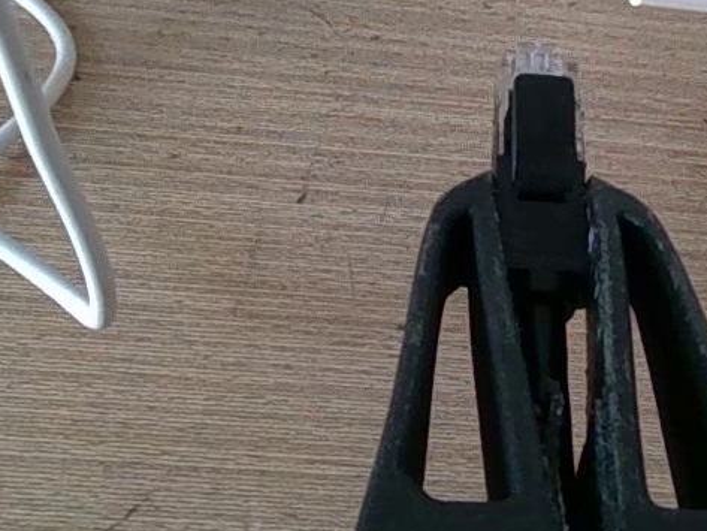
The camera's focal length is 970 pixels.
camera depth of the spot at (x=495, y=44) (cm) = 17.2
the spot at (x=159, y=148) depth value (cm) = 16.0
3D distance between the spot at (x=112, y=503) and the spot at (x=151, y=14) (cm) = 8.4
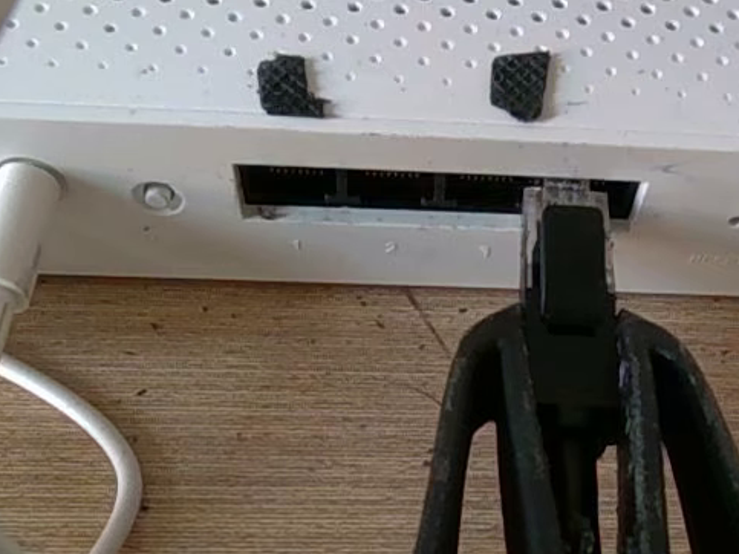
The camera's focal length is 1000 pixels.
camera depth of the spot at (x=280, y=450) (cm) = 14.0
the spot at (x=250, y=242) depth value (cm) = 14.8
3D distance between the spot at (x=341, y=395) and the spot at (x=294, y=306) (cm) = 1.7
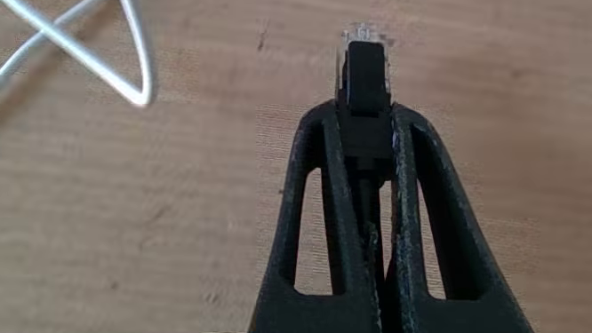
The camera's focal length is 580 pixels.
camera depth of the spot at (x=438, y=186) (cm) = 10.5
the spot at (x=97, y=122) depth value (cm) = 14.5
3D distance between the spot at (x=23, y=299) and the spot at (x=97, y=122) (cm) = 4.5
